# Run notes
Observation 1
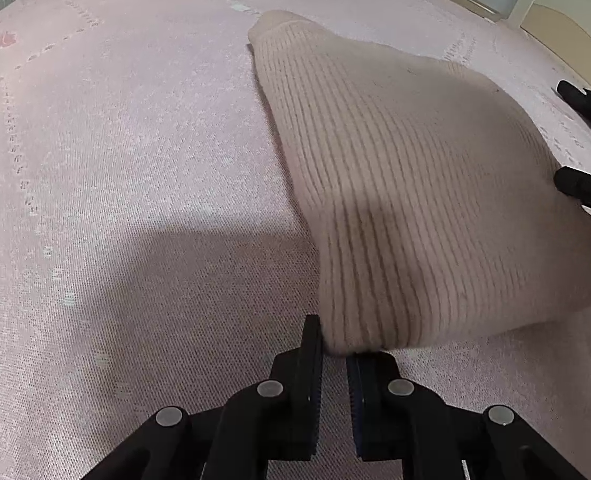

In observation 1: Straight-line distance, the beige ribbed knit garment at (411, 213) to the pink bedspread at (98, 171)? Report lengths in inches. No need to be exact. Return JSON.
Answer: {"result_in": 6}
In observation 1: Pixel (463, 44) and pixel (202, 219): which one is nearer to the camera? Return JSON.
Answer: {"result": "pixel (202, 219)"}
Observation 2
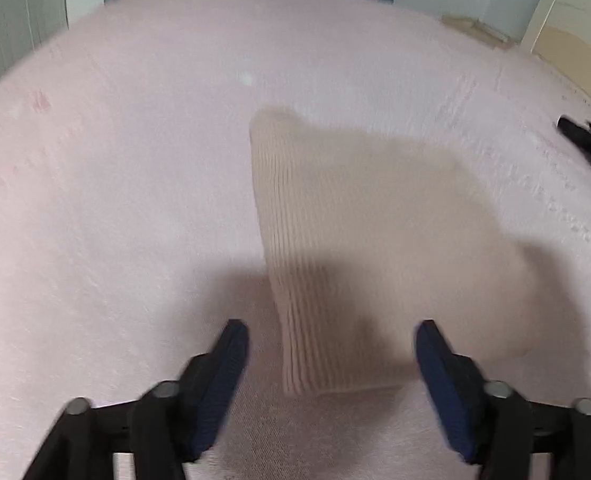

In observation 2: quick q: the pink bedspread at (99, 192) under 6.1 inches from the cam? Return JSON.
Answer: {"result": false}
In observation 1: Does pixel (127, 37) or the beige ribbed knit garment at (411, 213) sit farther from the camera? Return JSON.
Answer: {"result": "pixel (127, 37)"}
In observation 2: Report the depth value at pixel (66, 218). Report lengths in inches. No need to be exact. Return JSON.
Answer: {"result_in": 10}
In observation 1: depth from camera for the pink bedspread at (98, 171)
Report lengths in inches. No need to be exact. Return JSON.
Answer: {"result_in": 6}
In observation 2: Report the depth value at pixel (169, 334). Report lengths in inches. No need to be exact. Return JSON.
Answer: {"result_in": 8}
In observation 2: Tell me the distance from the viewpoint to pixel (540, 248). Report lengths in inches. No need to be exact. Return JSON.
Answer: {"result_in": 12}
